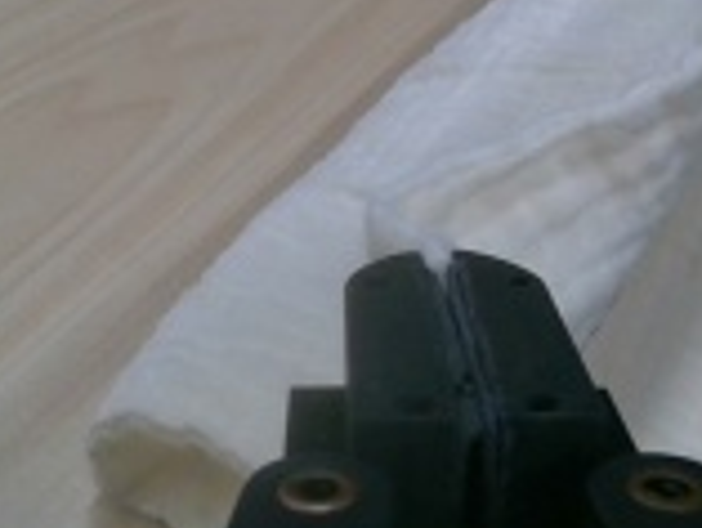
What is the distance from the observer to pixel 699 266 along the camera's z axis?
260mm

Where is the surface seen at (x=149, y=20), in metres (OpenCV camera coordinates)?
(-0.058, -0.071, 0.282)

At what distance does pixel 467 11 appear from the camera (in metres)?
0.316

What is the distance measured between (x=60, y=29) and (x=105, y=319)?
0.102m

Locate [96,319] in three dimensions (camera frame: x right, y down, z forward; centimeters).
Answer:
(-5.6, 1.2, 21.2)

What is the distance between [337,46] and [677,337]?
12.8 cm

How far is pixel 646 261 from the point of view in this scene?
25.7 centimetres

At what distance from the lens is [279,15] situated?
11.59 inches

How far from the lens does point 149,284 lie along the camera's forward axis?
22.1cm

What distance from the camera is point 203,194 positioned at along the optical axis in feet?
0.795

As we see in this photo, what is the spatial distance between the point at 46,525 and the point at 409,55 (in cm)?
17.5

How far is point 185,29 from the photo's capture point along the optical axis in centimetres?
28.2

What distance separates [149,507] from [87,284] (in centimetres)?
5.7

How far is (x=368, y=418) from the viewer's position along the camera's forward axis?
75 millimetres

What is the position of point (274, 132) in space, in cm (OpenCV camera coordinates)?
(-2.0, -3.5, 26.1)

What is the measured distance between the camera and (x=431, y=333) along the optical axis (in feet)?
0.288
